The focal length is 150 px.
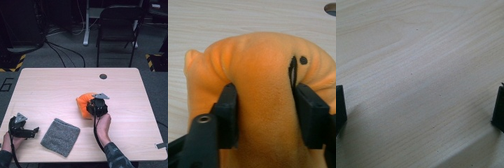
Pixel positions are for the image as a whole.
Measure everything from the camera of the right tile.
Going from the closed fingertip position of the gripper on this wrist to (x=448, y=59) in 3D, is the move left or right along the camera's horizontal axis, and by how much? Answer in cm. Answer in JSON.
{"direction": "right", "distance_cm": 2.3}

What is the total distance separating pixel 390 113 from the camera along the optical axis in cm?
9.8

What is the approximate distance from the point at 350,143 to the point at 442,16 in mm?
128

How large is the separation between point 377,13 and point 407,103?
0.304 ft

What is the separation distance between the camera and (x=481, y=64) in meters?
0.120

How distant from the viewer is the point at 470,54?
0.124 m

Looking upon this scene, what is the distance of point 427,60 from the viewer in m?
0.119

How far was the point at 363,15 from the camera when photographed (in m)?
0.136

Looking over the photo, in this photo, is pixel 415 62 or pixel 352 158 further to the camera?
pixel 415 62

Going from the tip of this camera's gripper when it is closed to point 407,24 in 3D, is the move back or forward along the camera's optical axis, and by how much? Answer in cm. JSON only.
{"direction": "forward", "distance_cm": 2.0}

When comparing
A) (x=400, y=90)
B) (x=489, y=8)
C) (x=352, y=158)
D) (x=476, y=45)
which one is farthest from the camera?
(x=489, y=8)

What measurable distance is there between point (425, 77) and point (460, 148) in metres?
0.051

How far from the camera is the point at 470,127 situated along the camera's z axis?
3.87 inches

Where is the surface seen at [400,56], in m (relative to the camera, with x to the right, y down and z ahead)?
(-0.015, -0.021, 0.118)

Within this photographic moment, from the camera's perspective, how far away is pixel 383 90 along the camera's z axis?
0.344 feet

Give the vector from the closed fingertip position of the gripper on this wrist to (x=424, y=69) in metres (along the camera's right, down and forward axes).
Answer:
(0.004, -0.019, 0.001)

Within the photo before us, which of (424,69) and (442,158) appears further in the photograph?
(424,69)

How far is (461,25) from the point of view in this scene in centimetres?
13.8

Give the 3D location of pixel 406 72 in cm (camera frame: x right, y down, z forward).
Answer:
(-1.0, -0.9, 11.2)

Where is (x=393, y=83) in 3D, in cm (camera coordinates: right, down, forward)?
(-1.9, 0.0, 10.8)

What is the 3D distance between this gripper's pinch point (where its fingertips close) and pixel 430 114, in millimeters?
20

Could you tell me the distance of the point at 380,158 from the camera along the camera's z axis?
0.283 feet

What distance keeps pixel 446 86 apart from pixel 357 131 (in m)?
0.066

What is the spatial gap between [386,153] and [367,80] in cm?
5.1

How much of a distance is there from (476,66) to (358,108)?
0.091 metres

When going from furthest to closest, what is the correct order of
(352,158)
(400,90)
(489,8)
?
(489,8) > (400,90) > (352,158)

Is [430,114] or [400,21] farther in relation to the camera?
[400,21]
